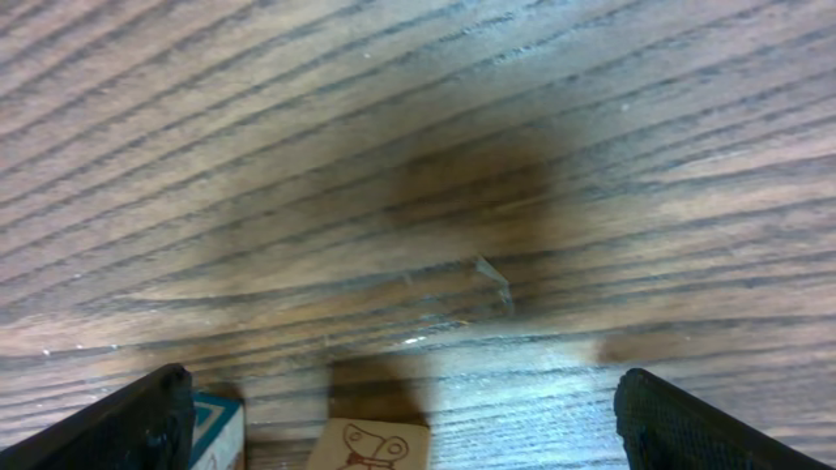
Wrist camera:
> Stitching this image onto the right end of a panorama, would the blue-edged cube at [217, 424] sit nearer the stitch line than the far edge?
yes
> Suppose the right side of the image were blacked out. Would the blue-edged cube at [217, 424] be hidden?
no
